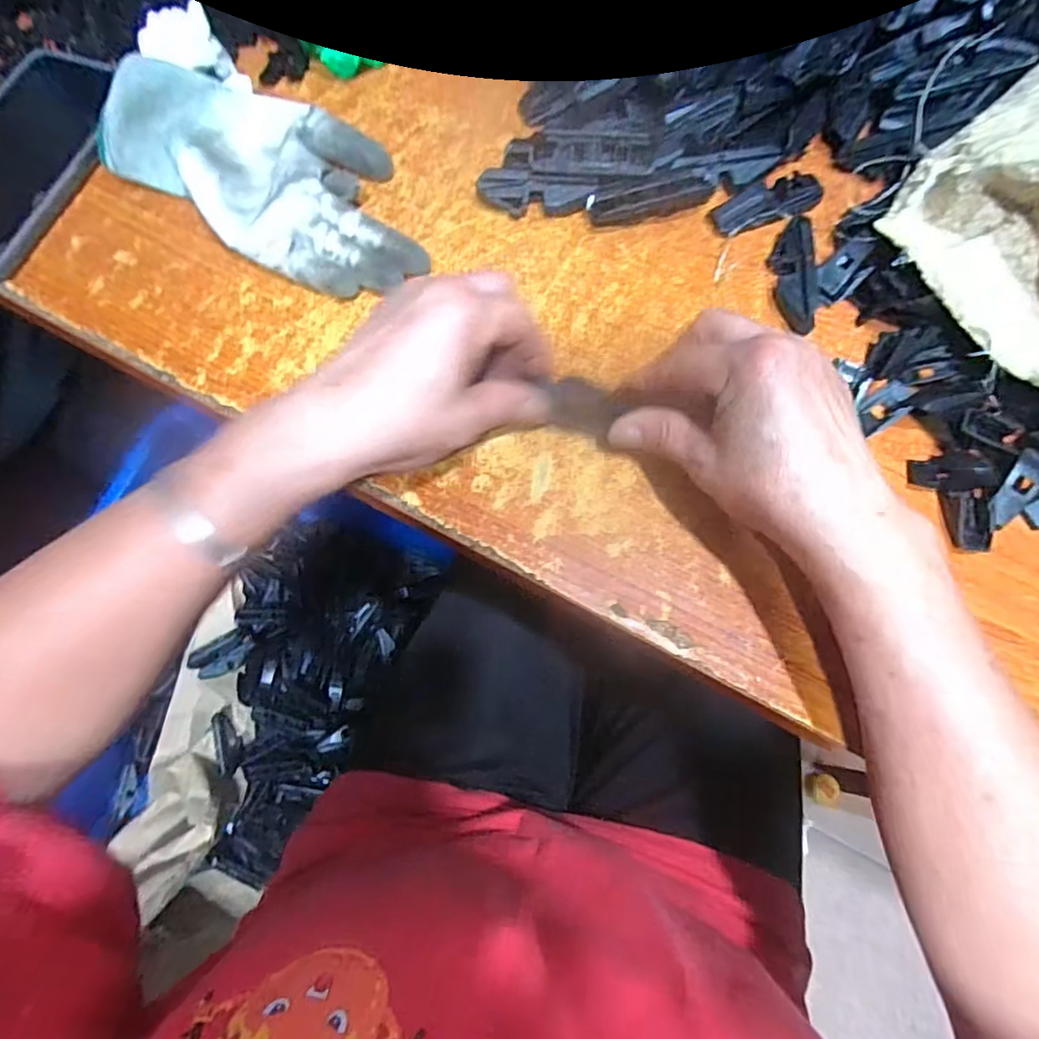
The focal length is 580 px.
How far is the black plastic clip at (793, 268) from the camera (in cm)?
34.0
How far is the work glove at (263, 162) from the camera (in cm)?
34.6
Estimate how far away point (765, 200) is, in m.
0.35
